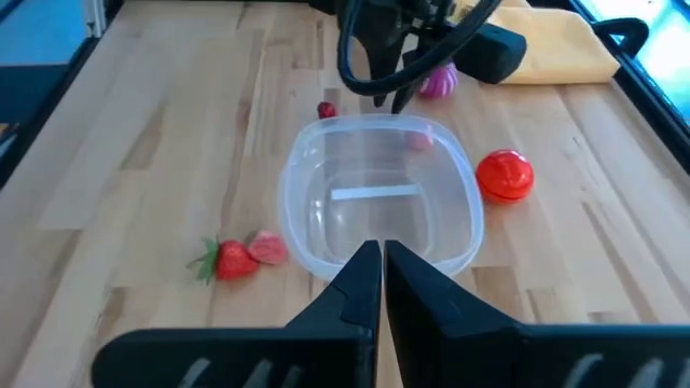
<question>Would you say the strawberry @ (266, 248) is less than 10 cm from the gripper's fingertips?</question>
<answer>no</answer>
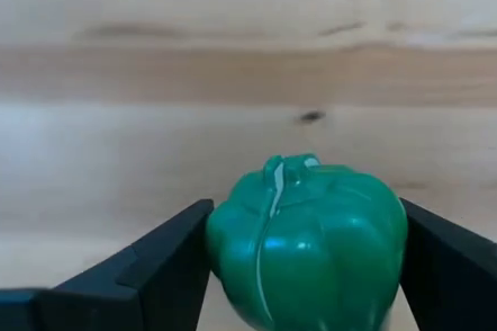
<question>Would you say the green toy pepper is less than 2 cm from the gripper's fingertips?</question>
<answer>no</answer>
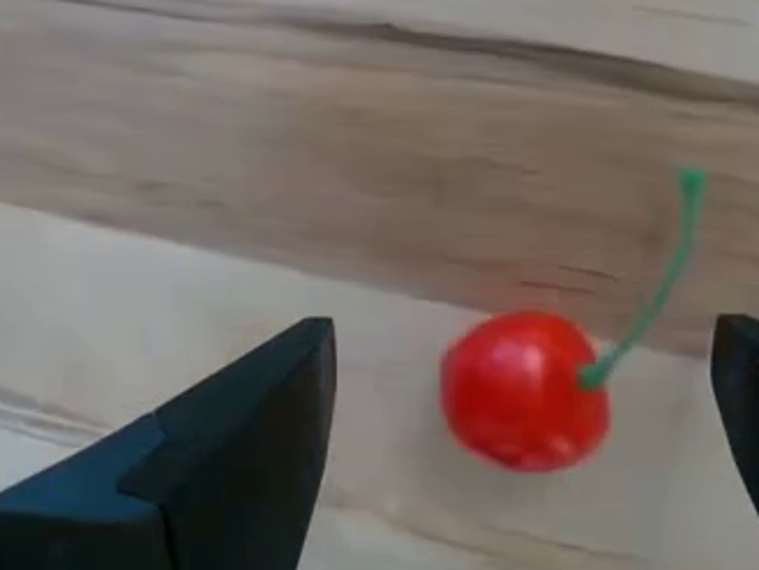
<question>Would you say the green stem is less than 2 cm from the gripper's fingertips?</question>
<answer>no</answer>
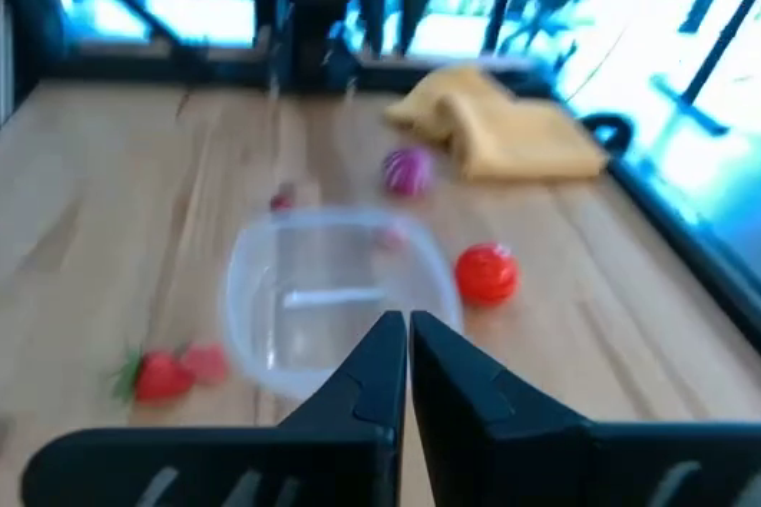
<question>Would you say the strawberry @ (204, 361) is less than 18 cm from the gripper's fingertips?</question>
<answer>no</answer>
